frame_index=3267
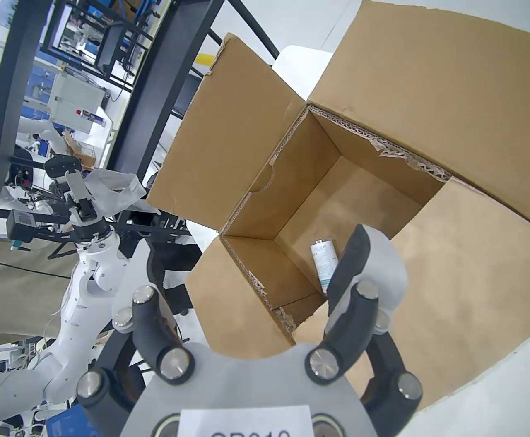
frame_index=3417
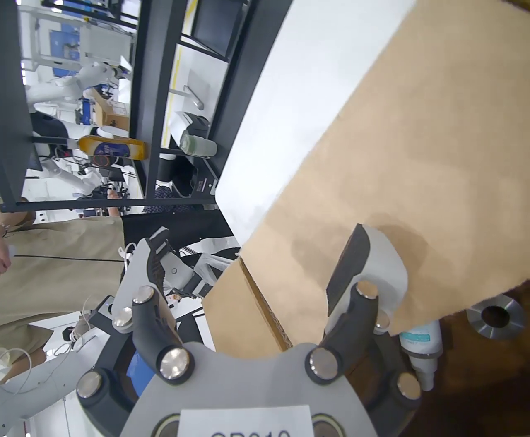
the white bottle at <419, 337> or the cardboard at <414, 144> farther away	white bottle
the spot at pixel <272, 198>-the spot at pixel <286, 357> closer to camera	spot at pixel <286, 357>
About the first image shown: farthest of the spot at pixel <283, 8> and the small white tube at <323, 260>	spot at pixel <283, 8>
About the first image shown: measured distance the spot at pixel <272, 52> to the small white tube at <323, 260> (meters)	0.714
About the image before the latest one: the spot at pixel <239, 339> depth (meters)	0.283
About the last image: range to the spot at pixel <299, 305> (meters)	0.167
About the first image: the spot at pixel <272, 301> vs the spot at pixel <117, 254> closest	spot at pixel <272, 301>
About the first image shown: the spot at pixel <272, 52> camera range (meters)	0.646
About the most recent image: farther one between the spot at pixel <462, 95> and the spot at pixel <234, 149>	spot at pixel <234, 149>
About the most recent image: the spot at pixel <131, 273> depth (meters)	0.090
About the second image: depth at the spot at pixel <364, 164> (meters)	0.114
